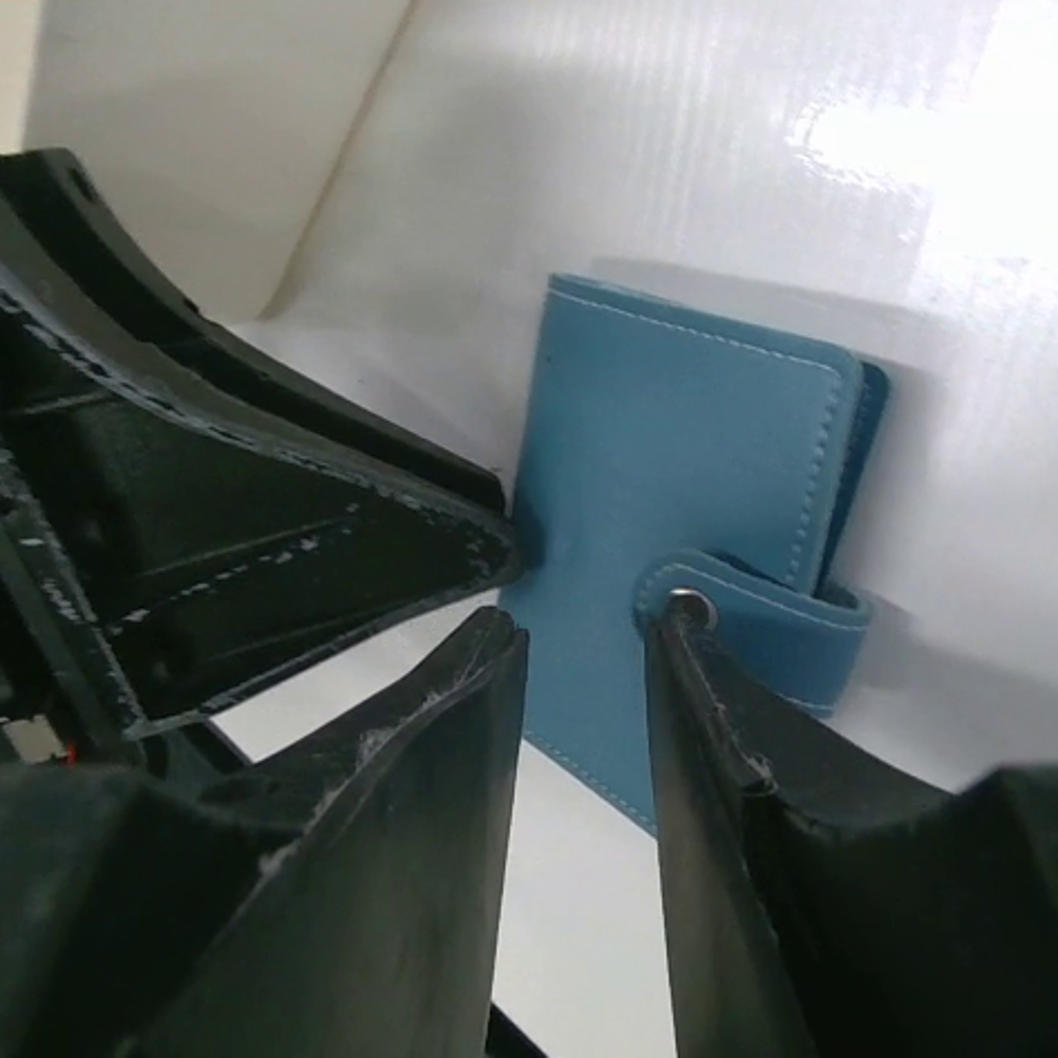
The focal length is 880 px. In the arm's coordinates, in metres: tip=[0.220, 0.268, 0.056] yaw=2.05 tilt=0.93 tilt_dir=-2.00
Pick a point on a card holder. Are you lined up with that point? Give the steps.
Card holder: pixel (696, 455)
Spot straight below the gripper: (730, 571)
Error right in the picture: about 0.004 m
Error up in the picture: about 0.026 m
Picture right, in the arm's axes = (cos(yaw), sin(yaw)) = (cos(2.05), sin(2.05)) = (-0.461, 0.887)
Picture up, in the arm's axes = (-sin(yaw), cos(yaw)) = (-0.887, -0.461)
Move = error right * picture right + error up * picture up = 0.004 * (-0.461, 0.887) + 0.026 * (-0.887, -0.461) = (-0.025, -0.008) m
New position = tip + move = (0.220, 0.268) + (-0.025, -0.008) = (0.195, 0.260) m
Length of the move = sqrt((-0.025)^2 + (-0.008)^2) = 0.026 m
Lined up (within 0.02 m)? 0.026 >= 0.02, so no
